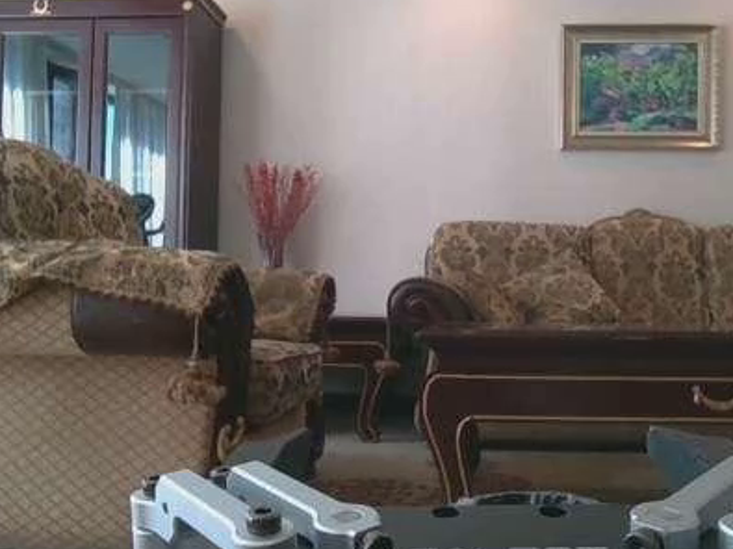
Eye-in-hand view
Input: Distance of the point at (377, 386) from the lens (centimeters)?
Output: about 294.6 cm
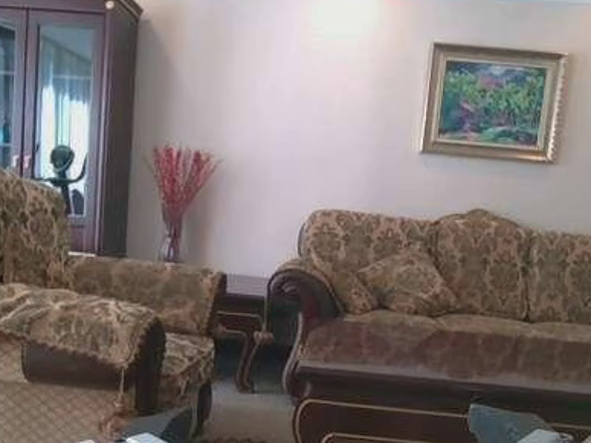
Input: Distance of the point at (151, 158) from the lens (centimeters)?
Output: about 384.3 cm
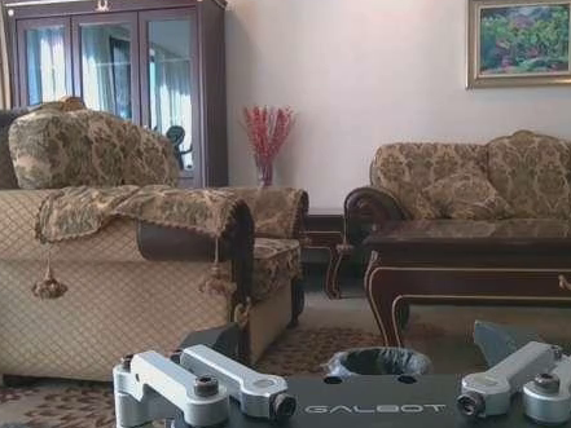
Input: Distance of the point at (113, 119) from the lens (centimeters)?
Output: about 212.4 cm
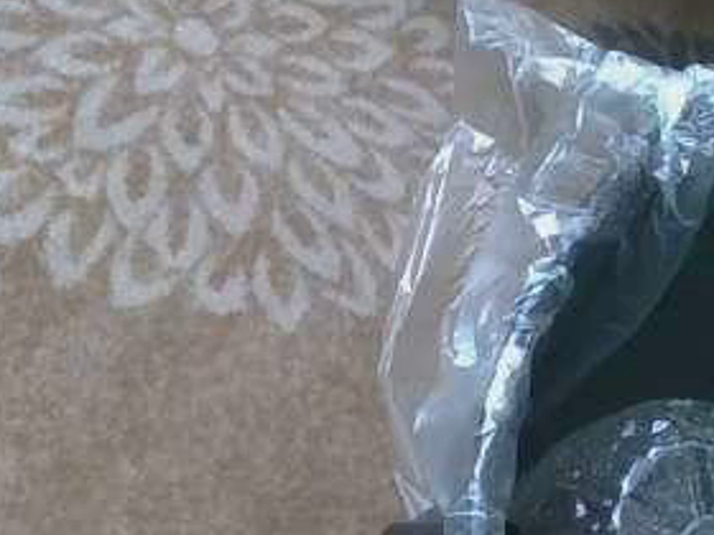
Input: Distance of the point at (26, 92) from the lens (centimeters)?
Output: about 63.4 cm
